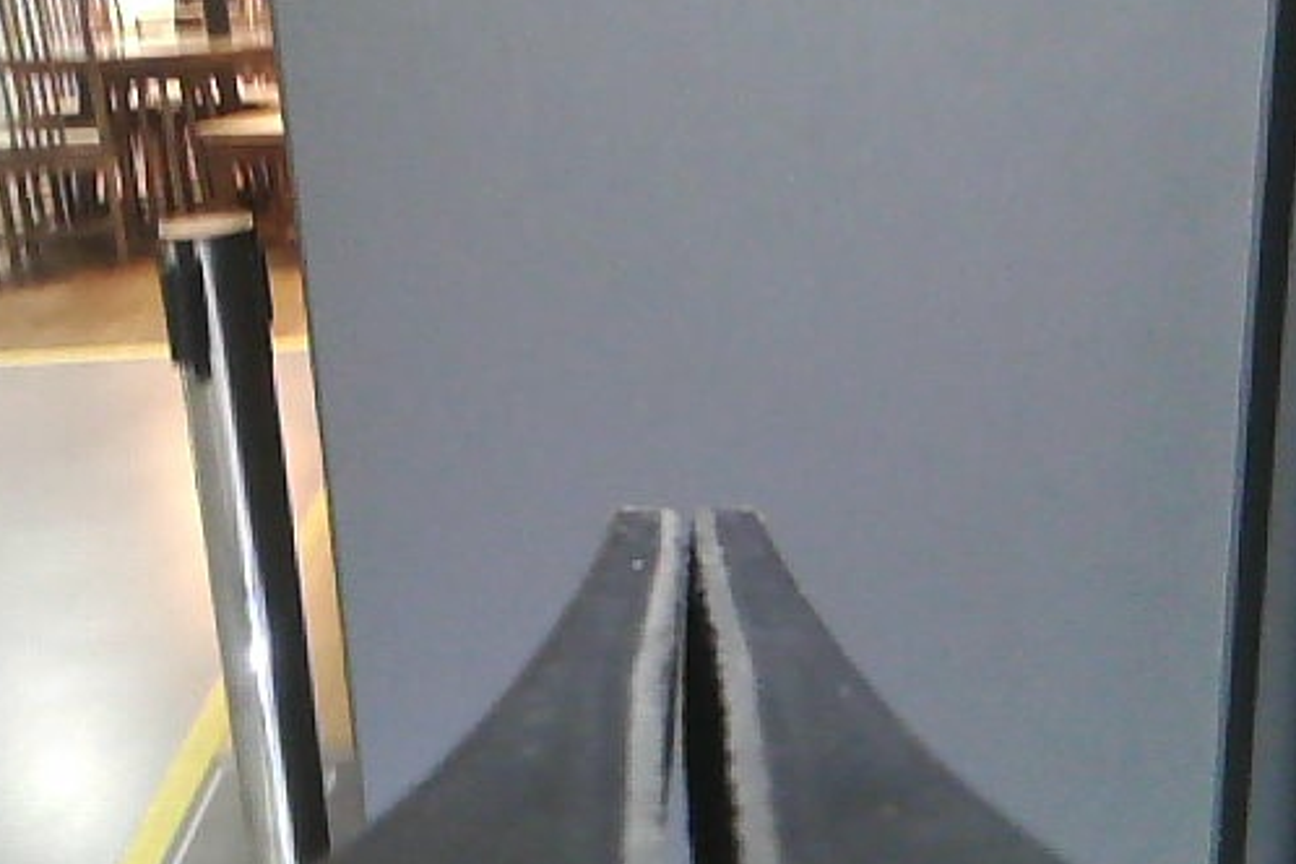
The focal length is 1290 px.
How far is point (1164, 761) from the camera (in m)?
0.586
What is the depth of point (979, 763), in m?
0.581
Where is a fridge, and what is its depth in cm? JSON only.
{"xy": [769, 167], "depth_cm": 51.9}
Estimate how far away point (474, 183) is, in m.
0.513
